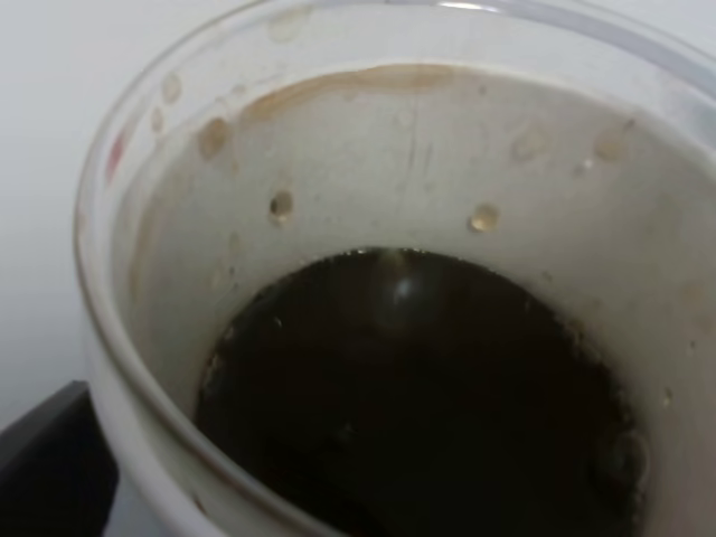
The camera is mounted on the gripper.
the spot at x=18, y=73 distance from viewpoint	20.4 centimetres
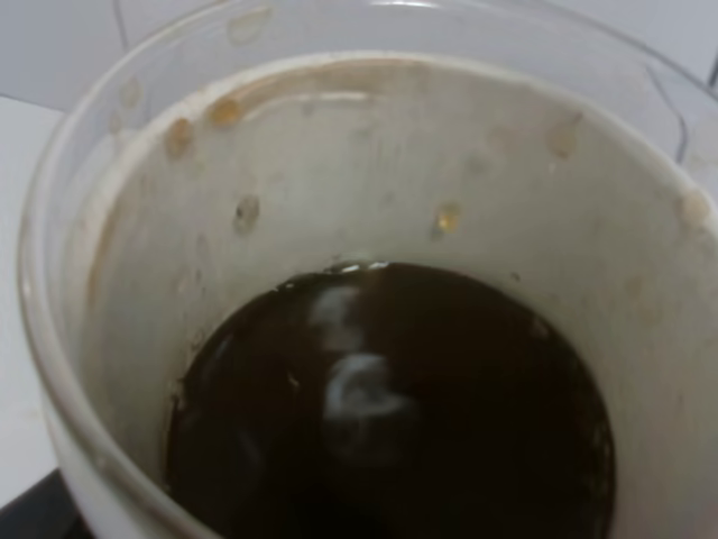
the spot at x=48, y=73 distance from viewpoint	57.3 centimetres
